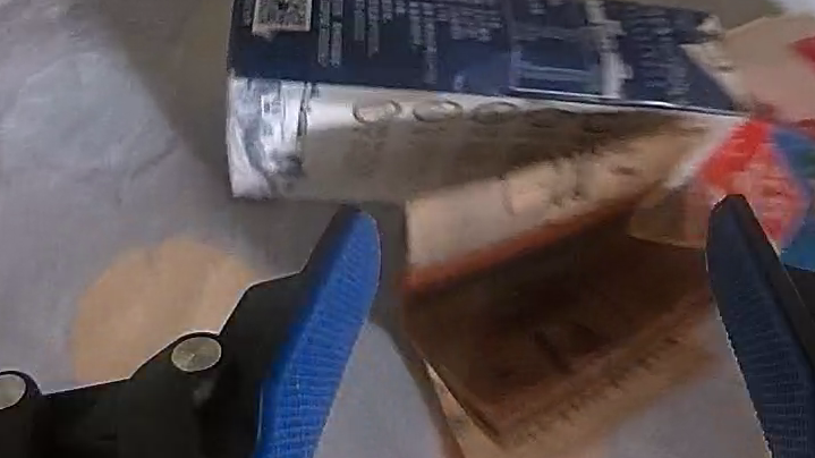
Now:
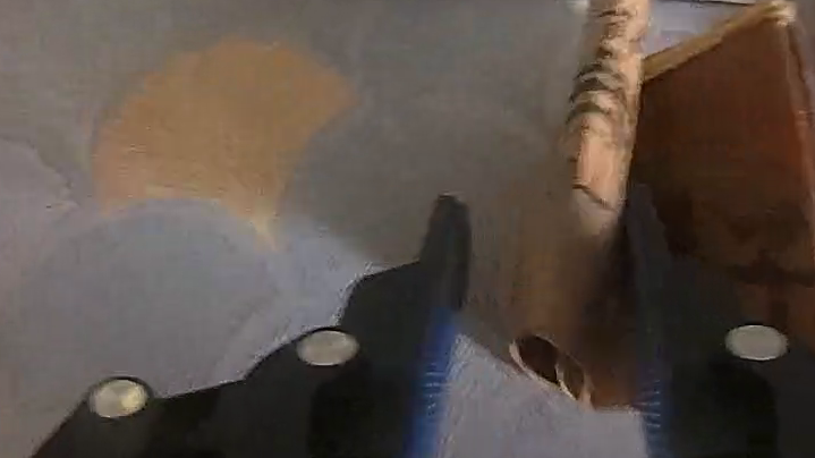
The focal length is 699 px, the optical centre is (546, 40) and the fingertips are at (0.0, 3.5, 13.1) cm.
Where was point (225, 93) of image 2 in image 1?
[156, 300]
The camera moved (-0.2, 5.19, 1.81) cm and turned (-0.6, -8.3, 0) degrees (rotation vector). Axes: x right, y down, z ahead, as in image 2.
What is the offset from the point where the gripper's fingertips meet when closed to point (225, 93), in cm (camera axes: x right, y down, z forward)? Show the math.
Same point in image 1: (156, 300)
Lens distortion: too large to triangulate
Depth ≈ 15.1 cm
Right of the camera ≈ -7.5 cm
Down from the camera ≈ 1.2 cm
From the fingertips = (right, down, depth) - fingertips = (-7.5, 1.2, 15.1) - (0.0, 3.5, 13.1) = (-7.5, -2.3, 2.0) cm
Is that point where the fingertips would close? no
